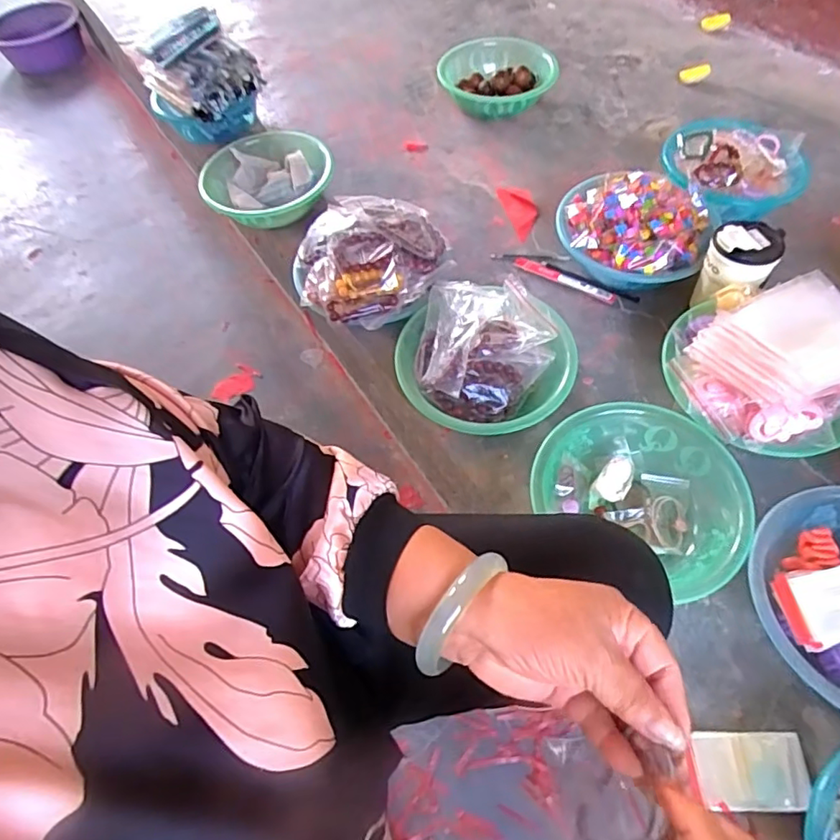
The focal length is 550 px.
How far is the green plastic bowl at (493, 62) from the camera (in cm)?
116.8
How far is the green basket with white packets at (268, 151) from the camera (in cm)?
102.4
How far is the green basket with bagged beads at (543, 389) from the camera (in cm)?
76.0
